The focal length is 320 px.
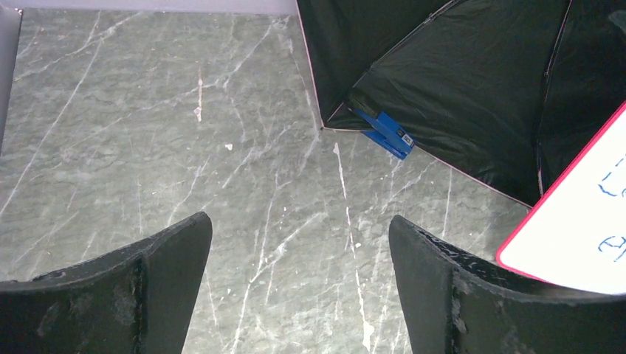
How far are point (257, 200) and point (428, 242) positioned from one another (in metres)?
0.41

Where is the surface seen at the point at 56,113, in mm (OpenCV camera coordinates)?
(-395, -101, 486)

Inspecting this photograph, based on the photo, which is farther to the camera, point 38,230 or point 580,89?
point 580,89

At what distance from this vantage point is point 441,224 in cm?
53.8

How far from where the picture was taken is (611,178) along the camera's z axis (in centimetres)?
42.3

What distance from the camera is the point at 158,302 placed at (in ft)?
0.34

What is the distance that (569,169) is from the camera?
427 mm

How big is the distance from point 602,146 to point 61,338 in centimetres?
55.0

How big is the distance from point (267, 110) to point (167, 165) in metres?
0.18

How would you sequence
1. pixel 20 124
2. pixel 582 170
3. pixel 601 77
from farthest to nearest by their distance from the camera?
pixel 601 77 → pixel 20 124 → pixel 582 170

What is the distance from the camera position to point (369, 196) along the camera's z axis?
1.744 feet

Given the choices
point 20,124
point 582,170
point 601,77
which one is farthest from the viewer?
point 601,77

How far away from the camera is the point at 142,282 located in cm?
9.4

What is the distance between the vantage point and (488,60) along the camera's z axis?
53.7 cm

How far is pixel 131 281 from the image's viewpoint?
88mm

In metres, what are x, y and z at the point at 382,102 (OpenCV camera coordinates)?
(0.123, -0.134, 0.561)

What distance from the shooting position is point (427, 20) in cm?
51.4

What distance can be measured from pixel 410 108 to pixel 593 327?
0.55 metres

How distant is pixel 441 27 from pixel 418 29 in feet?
0.12

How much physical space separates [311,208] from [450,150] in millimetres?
269

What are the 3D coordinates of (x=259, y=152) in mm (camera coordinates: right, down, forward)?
(-86, -44, 522)

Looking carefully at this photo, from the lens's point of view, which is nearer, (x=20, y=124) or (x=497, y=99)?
(x=20, y=124)
